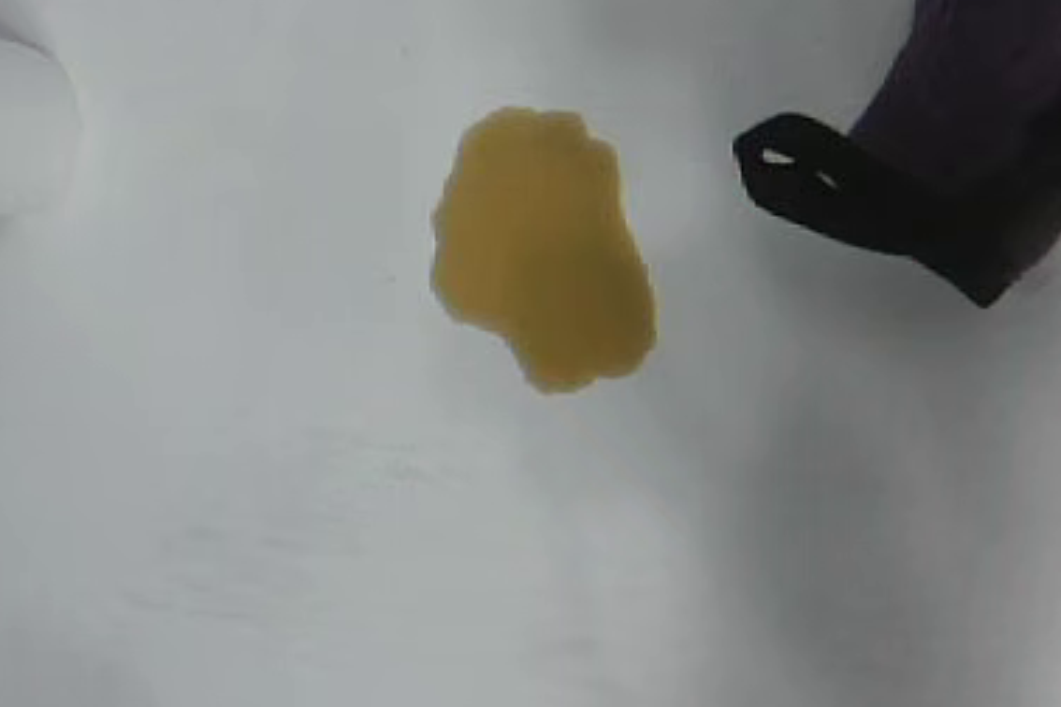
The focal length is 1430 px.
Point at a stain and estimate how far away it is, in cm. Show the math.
Location: (540, 267)
Endpoints: (495, 113), (571, 391)
Size in pixels = sqrt((571 - 495)^2 + (391 - 113)^2) = 288 px
Actual size ≈ 7.0 cm
Depth = focal length * actual size / size in pixels = 1430 * 7.0 / 288 = 34.8 cm
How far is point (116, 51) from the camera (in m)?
0.426
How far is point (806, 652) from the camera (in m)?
0.325
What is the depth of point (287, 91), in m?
0.393
